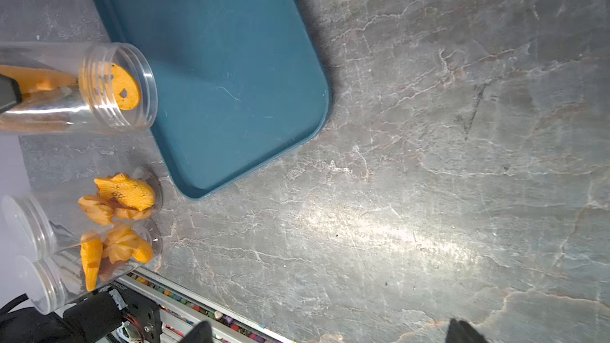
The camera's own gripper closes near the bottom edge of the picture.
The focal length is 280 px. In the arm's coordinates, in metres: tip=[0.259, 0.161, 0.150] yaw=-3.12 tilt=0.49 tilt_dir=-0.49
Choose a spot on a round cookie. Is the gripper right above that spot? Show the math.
Round cookie: at (125, 88)
Spot straight below the gripper: (407, 209)
Error right in the image ≈ -0.195 m
Error up in the image ≈ 0.085 m
Image right, in the arm's axes = (cos(yaw), sin(yaw)) = (cos(-3.12), sin(-3.12)) = (-1.000, -0.022)
Image up, in the arm's axes = (-sin(yaw), cos(yaw)) = (0.022, -1.000)
Move = error right * image right + error up * image up = -0.195 * (-1.000, -0.022) + 0.085 * (0.022, -1.000) = (0.197, -0.081) m
New position = tip + move = (0.259, 0.161) + (0.197, -0.081) = (0.456, 0.080) m
Length of the move = sqrt(0.197^2 + (-0.081)^2) = 0.213 m
Lined up (within 0.02 m)? 0.213 >= 0.02, so no
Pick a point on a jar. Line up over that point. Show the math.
Jar: at (59, 90)
Spot straight below the gripper: (407, 209)
Error right in the image ≈ -0.226 m
Error up in the image ≈ 0.083 m
Image right, in the arm's axes = (cos(yaw), sin(yaw)) = (cos(-3.12), sin(-3.12)) = (-1.000, -0.022)
Image up, in the arm's axes = (-sin(yaw), cos(yaw)) = (0.022, -1.000)
Move = error right * image right + error up * image up = -0.226 * (-1.000, -0.022) + 0.083 * (0.022, -1.000) = (0.228, -0.078) m
New position = tip + move = (0.259, 0.161) + (0.228, -0.078) = (0.487, 0.083) m
Length of the move = sqrt(0.228^2 + (-0.078)^2) = 0.241 m
Lined up before the move (within 0.02 m)? 0.241 >= 0.02, so no
